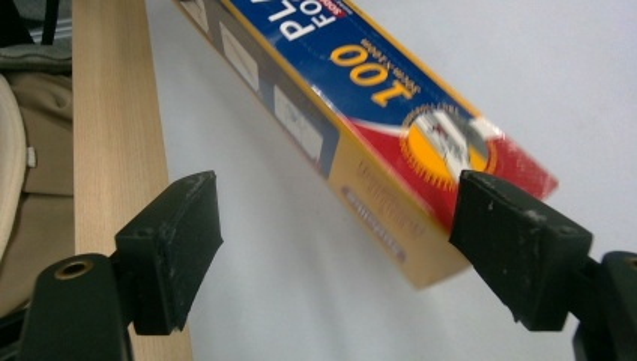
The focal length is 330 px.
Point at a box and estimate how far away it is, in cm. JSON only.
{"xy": [388, 131], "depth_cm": 13.2}
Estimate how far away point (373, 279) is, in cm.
20.7
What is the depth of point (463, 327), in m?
0.197
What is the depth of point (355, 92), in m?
0.144
